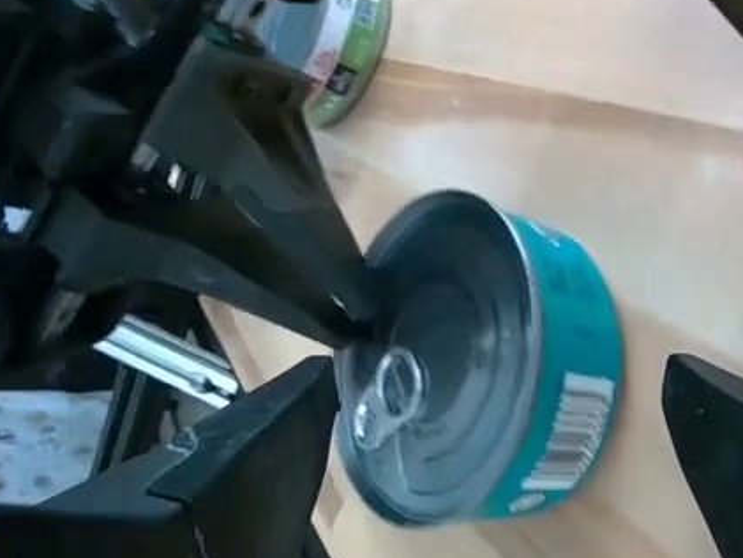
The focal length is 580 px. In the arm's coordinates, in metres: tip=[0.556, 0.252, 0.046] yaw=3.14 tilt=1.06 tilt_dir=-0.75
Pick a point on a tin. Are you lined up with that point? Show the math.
Tin: pixel (482, 378)
Going straight down, the gripper lands at: (569, 391)
Error right in the image ≈ -0.022 m
Error up in the image ≈ 0.005 m
Image right, in the arm's axes = (cos(yaw), sin(yaw)) = (cos(3.14), sin(3.14)) = (-1.000, 0.002)
Image up, in the arm's axes = (-sin(yaw), cos(yaw)) = (-0.002, -1.000)
Move = error right × image right + error up × image up = -0.022 × (-1.000, 0.002) + 0.005 × (-0.002, -1.000) = (0.022, -0.005) m
Goal = tip + move = (0.556, 0.252) + (0.022, -0.005) = (0.578, 0.247) m
Length of the move = √(0.022² + (-0.005)²) = 0.023 m
Lined up (within 0.02 m)? 0.023 ≥ 0.02, so no
